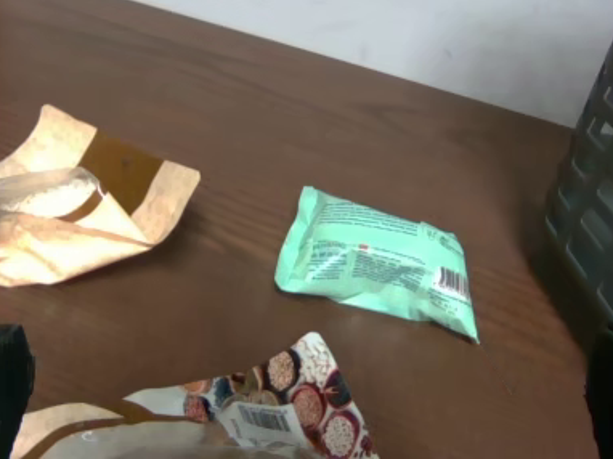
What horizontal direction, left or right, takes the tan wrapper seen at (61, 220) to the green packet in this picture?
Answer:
Right.
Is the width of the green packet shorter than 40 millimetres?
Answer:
No.
